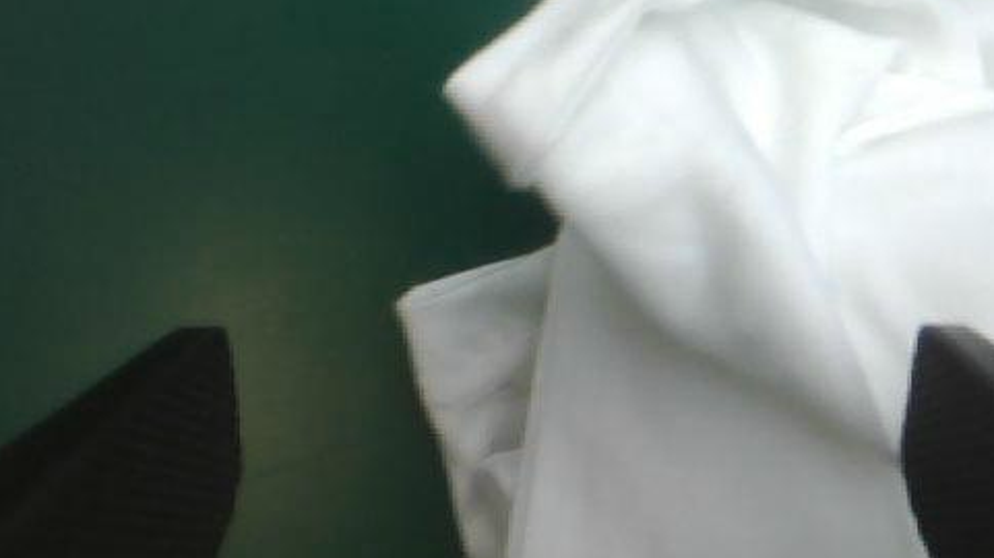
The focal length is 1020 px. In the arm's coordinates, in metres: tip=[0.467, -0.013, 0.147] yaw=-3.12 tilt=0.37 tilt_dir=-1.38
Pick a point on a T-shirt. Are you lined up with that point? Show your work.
T-shirt: at (784, 302)
Where the gripper would land: (597, 318)
Error right in the image ~ 0.028 m
Error up in the image ~ 0.005 m
Image right, in the arm's axes = (cos(yaw), sin(yaw)) = (cos(-3.12), sin(-3.12)) = (-1.000, -0.022)
Image up, in the arm's axes = (-sin(yaw), cos(yaw)) = (0.022, -1.000)
Move = error right * image right + error up * image up = 0.028 * (-1.000, -0.022) + 0.005 * (0.022, -1.000) = (-0.028, -0.006) m
Goal = tip + move = (0.467, -0.013) + (-0.028, -0.006) = (0.439, -0.019) m
Length of the move = sqrt((-0.028)**2 + (-0.006)**2) = 0.029 m
Lined up (within 0.02 m)? 0.029 >= 0.02, so no
